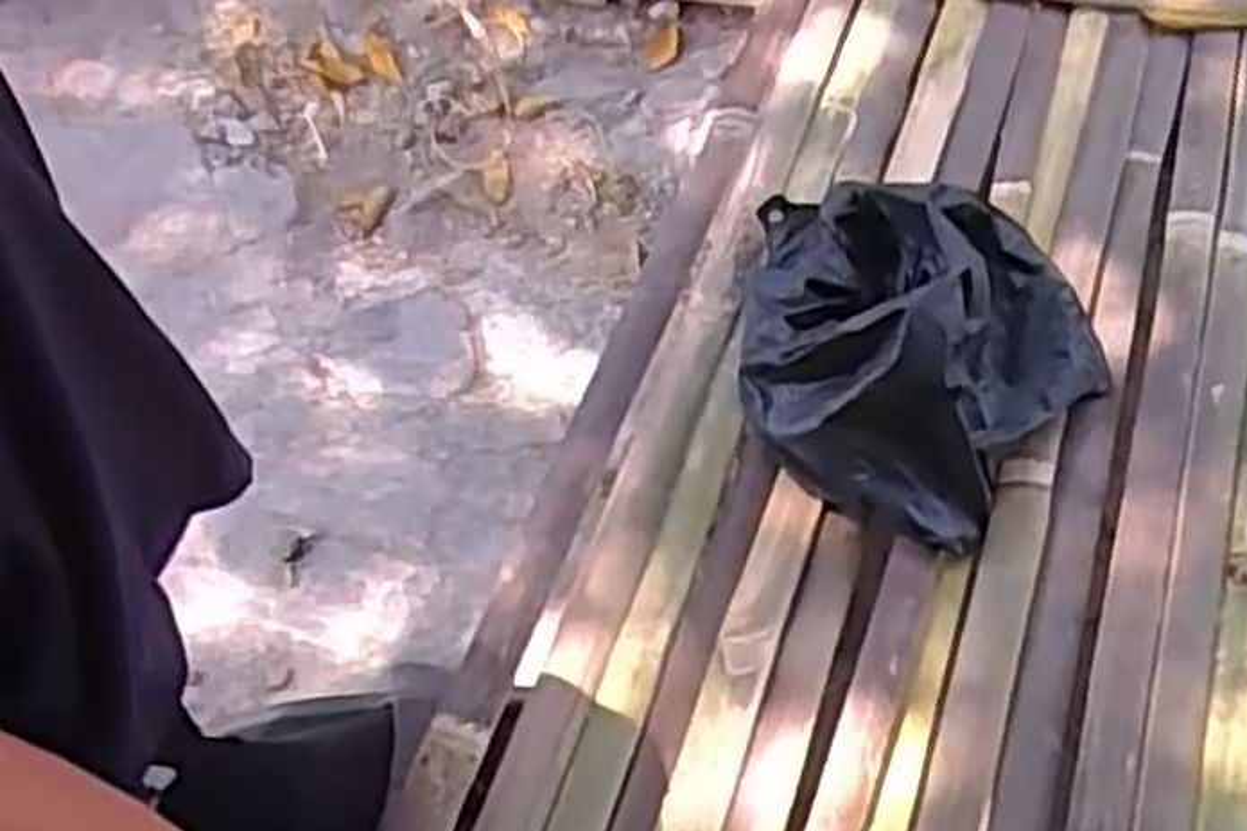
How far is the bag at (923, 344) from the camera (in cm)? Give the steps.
Edge pixels: (738, 374), (1111, 374)
True size ~ 19.1 cm
Size in the image = 1111 - 738 = 373 px
Focal length ~ 1340 px
Depth = focal length * true size / size in the image = 1340 * 19.1 / 373 = 68.6 cm
